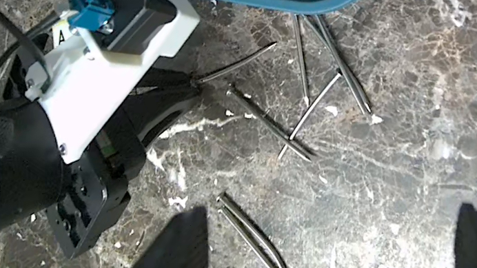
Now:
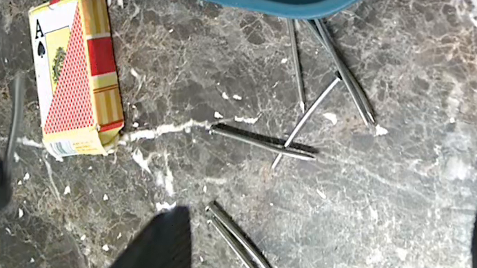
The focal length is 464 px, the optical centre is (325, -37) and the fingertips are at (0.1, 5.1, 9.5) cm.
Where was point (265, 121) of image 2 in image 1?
[272, 116]
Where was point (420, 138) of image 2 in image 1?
[410, 124]
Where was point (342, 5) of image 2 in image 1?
[342, 4]
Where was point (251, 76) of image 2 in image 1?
[260, 76]
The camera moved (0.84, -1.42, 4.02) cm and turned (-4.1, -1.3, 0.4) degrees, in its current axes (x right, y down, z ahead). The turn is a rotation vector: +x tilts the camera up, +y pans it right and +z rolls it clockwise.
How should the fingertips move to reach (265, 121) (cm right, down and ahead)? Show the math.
Match in image 1: (272, 116)
Lens distortion: small
Without the rotation = (272, 116) rotated by (4.1, 1.3, -0.4) degrees = (285, 80)
Parallax in y = 80 - 121 = -41 px
Pixels from centre = 80 - (-37) = 117 px
Depth = (focal length * move down - pixels from centre * move ahead) / parallax = (464 * (-1.42) - 117 * 4.02) / (-41) = (-658.88 - 470.34) / (-41) = -1129.22 / (-41) = 27.5 cm
Right of the camera ≈ -3.6 cm
Down from the camera ≈ 8.7 cm
From the fingertips = (right, down, depth) - fingertips = (-3.6, 8.7, 27.5) - (0.1, 5.1, 9.5) = (-3.7, 3.6, 18.0) cm
Is that point where the fingertips would close? no
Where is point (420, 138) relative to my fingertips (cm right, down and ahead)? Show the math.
Match in image 1: (410, 124)
Lens distortion: small
Without the rotation = (410, 124) rotated by (4.1, 1.3, -0.4) degrees = (420, 88)
Parallax in y = 88 - 138 = -50 px
Pixels from centre = 88 - (-37) = 125 px
Depth = (focal length * move down - pixels from centre * move ahead) / parallax = (464 * (-1.42) - 125 * 4.02) / (-50) = (-658.88 - 502.5) / (-50) = -1161.38 / (-50) = 23.2 cm
Right of the camera ≈ 4.7 cm
Down from the camera ≈ 8.1 cm
From the fingertips = (right, down, depth) - fingertips = (4.7, 8.1, 23.2) - (0.1, 5.1, 9.5) = (4.6, 3.0, 13.7) cm
Is that point where the fingertips would close? no
